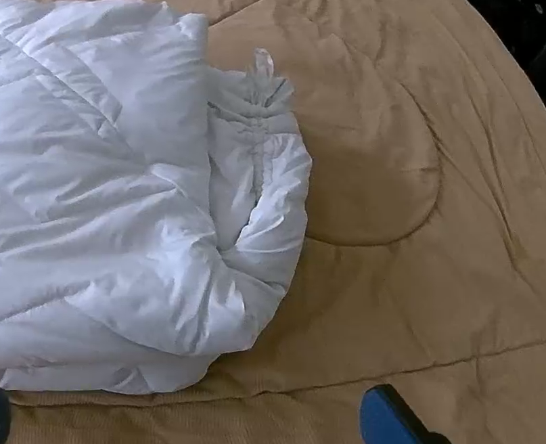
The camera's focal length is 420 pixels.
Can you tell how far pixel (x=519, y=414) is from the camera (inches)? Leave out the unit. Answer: 13.3
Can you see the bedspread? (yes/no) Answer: Yes.
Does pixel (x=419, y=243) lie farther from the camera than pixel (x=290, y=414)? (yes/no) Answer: Yes.
